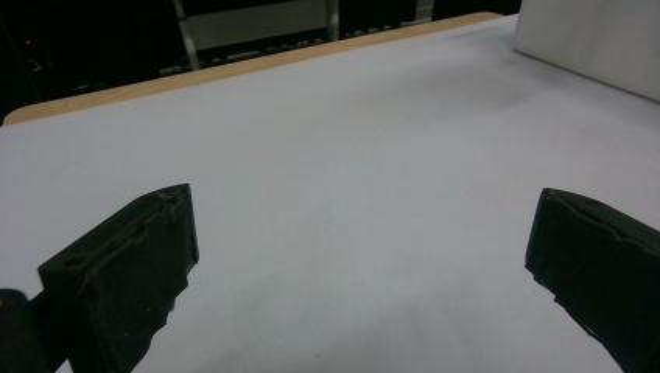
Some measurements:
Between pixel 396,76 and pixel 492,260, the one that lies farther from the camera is pixel 396,76.
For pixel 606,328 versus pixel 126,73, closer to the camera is pixel 606,328.
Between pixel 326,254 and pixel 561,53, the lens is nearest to pixel 326,254.
